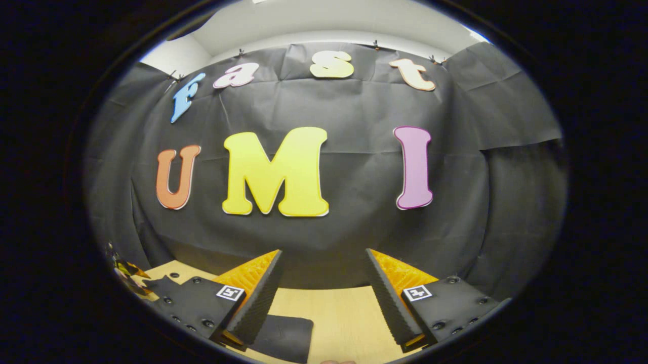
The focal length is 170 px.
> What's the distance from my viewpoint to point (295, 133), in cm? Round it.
around 52 centimeters
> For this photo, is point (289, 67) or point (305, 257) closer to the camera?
point (305, 257)
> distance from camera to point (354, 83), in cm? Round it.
around 57 centimeters
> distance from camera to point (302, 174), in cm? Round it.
around 51 centimeters
